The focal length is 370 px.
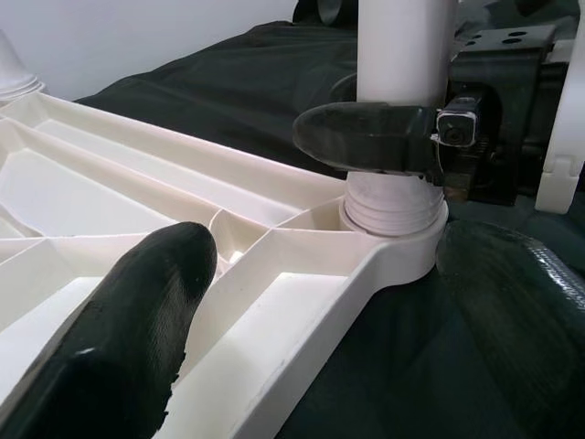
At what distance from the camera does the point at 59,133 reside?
35.1cm

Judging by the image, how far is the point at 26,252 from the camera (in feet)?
0.618

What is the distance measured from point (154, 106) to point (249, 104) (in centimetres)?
11.1

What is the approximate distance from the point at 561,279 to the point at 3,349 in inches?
8.71

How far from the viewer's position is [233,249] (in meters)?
0.217

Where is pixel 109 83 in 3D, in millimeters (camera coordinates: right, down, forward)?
(-241, -173, 476)

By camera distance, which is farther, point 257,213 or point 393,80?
point 257,213

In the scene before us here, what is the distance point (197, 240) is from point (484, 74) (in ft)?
0.367

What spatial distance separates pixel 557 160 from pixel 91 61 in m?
0.504

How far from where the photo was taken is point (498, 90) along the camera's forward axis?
0.128 meters

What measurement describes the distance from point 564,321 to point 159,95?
1.475ft

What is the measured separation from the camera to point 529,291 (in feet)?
0.223

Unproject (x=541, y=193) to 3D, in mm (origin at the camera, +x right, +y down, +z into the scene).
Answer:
(83, -9, 128)

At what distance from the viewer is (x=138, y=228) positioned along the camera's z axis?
236 millimetres

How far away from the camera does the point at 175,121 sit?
1.213ft

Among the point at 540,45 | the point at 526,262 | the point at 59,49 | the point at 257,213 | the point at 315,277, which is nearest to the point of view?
the point at 526,262

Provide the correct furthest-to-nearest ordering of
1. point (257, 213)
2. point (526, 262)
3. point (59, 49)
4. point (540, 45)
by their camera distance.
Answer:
point (59, 49) → point (257, 213) → point (540, 45) → point (526, 262)

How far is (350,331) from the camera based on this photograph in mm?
188

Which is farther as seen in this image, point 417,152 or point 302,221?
point 302,221

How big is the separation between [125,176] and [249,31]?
41.8cm

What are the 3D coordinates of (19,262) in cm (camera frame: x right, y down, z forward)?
(-13.9, 2.2, 18.6)

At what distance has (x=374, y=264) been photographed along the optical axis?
0.188 metres

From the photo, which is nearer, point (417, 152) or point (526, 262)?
point (526, 262)
